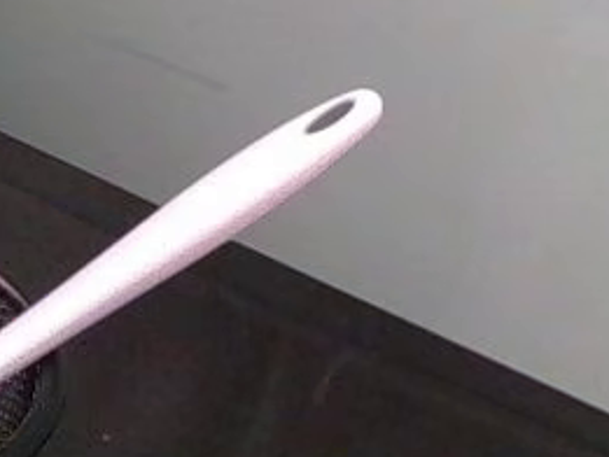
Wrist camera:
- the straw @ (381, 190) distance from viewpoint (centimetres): no straw in this image
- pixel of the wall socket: wall socket not visible
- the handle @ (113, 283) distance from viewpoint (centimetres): 18
